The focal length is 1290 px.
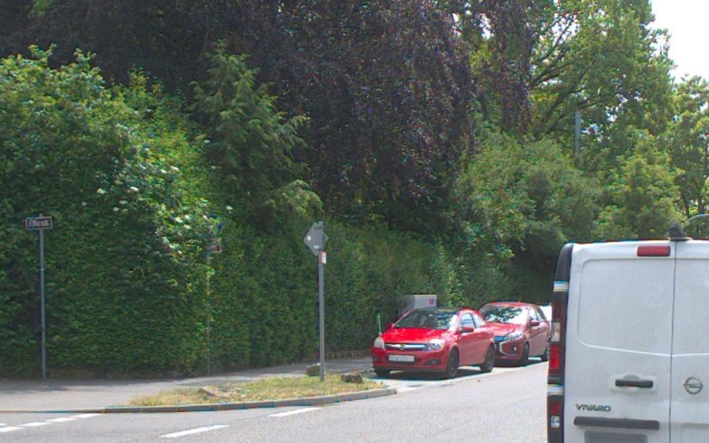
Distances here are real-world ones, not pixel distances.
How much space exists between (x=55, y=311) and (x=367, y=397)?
248 inches

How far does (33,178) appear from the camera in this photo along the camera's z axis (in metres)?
24.8

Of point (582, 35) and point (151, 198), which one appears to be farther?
point (582, 35)

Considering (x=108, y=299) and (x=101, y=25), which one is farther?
(x=101, y=25)

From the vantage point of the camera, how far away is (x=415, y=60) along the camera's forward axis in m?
30.1

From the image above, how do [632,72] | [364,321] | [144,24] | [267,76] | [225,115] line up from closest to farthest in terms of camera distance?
[225,115] < [267,76] < [364,321] < [144,24] < [632,72]

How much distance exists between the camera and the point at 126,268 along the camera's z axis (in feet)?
79.7

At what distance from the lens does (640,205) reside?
45.6 m

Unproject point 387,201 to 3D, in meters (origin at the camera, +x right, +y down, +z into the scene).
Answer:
(1.01, -0.57, 39.71)

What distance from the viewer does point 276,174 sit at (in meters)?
28.9

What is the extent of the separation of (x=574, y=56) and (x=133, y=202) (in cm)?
3496

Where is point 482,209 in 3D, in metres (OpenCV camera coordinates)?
(4.16, -0.39, 41.75)

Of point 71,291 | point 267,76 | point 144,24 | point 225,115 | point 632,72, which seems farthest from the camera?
point 632,72

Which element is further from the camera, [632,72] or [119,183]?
[632,72]

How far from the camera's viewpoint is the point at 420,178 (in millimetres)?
36543

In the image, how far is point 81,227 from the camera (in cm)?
2420

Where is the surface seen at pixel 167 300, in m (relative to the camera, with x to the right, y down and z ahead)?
(-3.50, 1.43, 24.56)

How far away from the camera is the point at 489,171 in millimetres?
44548

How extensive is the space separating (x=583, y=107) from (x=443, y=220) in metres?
23.8

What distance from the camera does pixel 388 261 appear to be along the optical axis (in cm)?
3432

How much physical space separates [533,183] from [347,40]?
41.4 feet

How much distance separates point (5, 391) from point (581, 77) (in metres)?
40.1

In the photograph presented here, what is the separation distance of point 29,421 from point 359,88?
1473 cm
